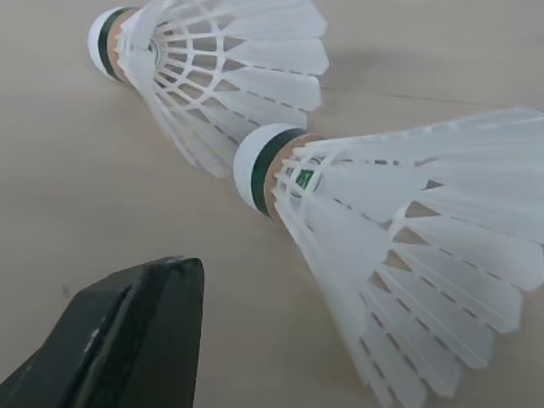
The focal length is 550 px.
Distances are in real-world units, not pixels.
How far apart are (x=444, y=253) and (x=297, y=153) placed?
44 mm

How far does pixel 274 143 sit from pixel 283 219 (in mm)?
21

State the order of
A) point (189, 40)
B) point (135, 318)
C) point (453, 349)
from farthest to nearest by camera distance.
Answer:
point (189, 40) > point (453, 349) > point (135, 318)

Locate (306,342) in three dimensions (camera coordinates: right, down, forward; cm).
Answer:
(0.8, 3.1, 12.2)

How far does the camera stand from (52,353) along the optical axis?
6.5 cm

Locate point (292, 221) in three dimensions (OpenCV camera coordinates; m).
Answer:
(0.005, 0.004, 0.128)

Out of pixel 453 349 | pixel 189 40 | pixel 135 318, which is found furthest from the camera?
pixel 189 40

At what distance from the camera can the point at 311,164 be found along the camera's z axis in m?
0.131

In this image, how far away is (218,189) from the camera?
6.49 inches

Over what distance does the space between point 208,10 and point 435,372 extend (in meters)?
0.130

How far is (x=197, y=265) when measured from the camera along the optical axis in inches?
3.90

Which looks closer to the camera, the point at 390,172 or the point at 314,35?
the point at 390,172

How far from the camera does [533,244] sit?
11.1cm

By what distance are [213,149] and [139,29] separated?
0.042 meters

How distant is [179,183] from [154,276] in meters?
0.090

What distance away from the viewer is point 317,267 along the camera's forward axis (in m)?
0.119

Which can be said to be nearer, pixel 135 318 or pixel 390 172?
pixel 135 318

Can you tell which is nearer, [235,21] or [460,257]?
[460,257]

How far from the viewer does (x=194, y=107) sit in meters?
0.177

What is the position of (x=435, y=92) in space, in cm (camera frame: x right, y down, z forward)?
(5.6, -3.8, 18.3)

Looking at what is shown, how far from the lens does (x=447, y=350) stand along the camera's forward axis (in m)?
0.112

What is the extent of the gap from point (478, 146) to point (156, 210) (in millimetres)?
90

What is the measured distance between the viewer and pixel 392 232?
0.117m
